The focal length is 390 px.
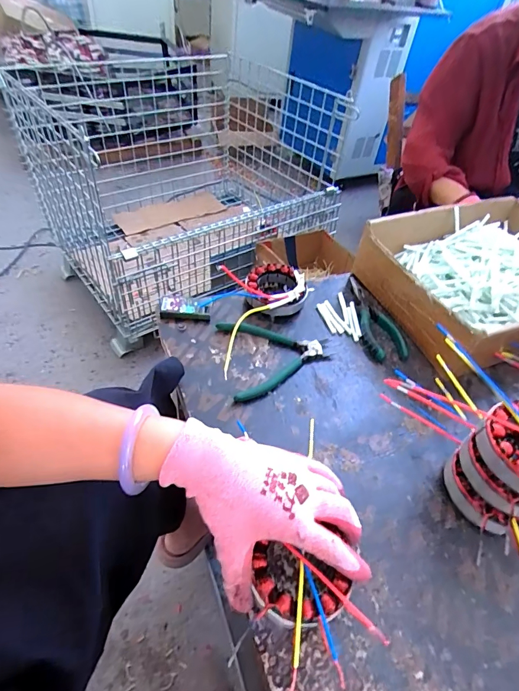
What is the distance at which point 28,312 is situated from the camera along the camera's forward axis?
1298 millimetres

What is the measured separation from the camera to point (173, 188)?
5.464 ft

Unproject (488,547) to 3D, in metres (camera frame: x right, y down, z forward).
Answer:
(0.215, 0.190, 0.366)

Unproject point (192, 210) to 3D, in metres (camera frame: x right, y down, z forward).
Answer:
(-0.267, -0.538, 1.553)

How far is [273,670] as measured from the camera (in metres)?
0.291

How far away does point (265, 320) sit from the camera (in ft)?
1.765

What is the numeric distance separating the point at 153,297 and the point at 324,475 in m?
0.859

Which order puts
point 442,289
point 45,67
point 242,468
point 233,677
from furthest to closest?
1. point 45,67
2. point 233,677
3. point 442,289
4. point 242,468

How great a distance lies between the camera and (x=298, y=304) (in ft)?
1.752

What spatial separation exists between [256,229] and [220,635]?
0.984 metres

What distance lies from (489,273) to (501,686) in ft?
1.558

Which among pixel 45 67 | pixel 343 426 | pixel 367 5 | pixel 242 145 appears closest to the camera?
pixel 343 426

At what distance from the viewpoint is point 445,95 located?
82.8 cm

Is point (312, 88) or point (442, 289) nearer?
point (442, 289)

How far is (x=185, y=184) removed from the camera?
1.676 m

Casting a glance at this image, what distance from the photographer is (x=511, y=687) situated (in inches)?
11.80

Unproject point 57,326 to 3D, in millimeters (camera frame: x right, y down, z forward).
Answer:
(-655, -62, 1265)

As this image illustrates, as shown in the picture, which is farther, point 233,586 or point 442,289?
point 442,289

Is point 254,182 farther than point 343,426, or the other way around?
point 254,182

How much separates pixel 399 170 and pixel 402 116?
0.535 feet

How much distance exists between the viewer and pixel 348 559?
0.965 feet

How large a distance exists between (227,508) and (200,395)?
0.598 ft

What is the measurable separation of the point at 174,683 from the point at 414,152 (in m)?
1.173
